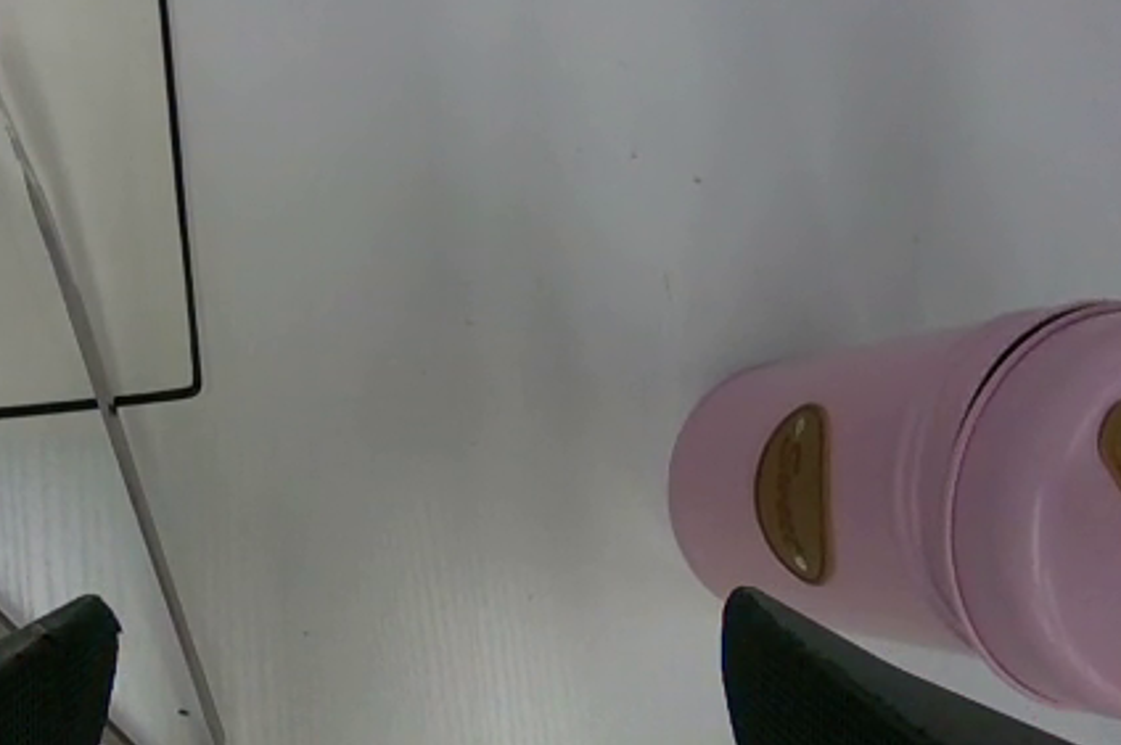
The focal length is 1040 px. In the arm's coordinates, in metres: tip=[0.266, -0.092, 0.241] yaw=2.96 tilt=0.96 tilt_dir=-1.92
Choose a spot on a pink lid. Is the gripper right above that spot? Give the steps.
Pink lid: at (1082, 606)
Spot straight below the gripper: (268, 572)
Error right in the picture ≈ 0.189 m
Error up in the picture ≈ -0.008 m
Picture right, in the arm's axes = (cos(yaw), sin(yaw)) = (cos(2.96), sin(2.96)) = (-0.984, 0.181)
Picture up, in the arm's axes = (-sin(yaw), cos(yaw)) = (-0.181, -0.984)
Move = error right * picture right + error up * picture up = 0.189 * (-0.984, 0.181) + (-0.008) * (-0.181, -0.984) = (-0.185, 0.042) m
Goal = tip + move = (0.266, -0.092) + (-0.185, 0.042) = (0.081, -0.050) m
Length of the move = sqrt((-0.185)^2 + 0.042^2) = 0.190 m
Lined up (within 0.02 m)? 0.190 >= 0.02, so no
